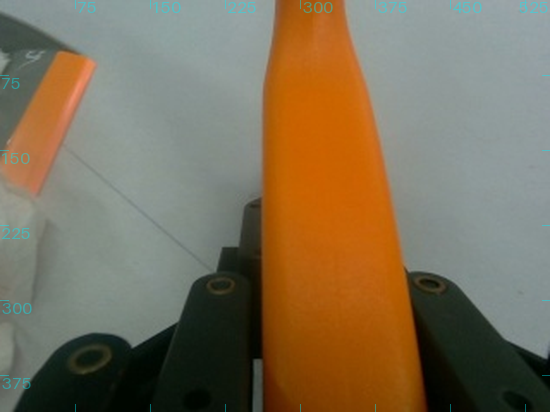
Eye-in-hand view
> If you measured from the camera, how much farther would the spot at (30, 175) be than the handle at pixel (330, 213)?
approx. 7.6 cm
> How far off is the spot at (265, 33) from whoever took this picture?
approx. 18.9 cm
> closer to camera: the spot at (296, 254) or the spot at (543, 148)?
the spot at (296, 254)
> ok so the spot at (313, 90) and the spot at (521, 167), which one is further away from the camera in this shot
the spot at (521, 167)
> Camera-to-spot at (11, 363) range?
approx. 11.9 cm
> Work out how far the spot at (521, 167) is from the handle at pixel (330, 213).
approx. 12.0 cm
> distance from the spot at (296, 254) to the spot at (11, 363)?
approx. 11.0 cm
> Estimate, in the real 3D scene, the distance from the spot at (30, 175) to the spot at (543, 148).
approx. 21.3 cm
